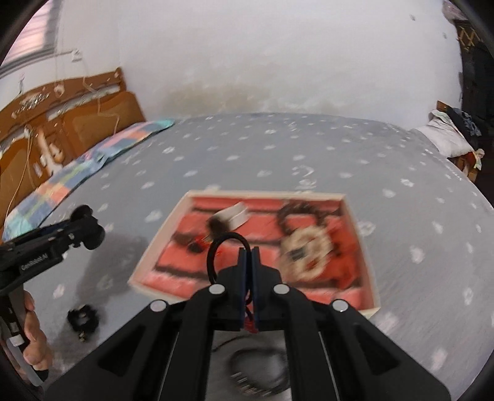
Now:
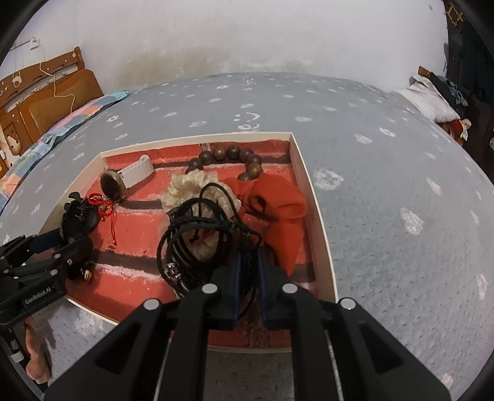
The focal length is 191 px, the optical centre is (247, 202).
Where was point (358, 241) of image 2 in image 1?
[383, 267]
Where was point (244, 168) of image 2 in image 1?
[313, 219]
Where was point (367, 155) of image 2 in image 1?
[391, 207]
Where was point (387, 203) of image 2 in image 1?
[401, 243]
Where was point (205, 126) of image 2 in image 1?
[271, 177]
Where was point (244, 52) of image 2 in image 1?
[283, 93]
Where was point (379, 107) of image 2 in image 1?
[402, 153]
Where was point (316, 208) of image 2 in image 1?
[360, 249]
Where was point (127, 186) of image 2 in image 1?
[233, 228]
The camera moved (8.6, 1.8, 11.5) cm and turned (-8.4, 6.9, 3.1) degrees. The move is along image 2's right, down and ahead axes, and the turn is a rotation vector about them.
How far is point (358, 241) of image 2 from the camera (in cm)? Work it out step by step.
In image 1: (383, 267)
Lens distortion: too large to triangulate
Estimated depth ≈ 15.1 cm
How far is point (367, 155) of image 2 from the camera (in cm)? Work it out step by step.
In image 1: (391, 207)
Lens distortion: too large to triangulate
Estimated depth ≈ 25.7 cm
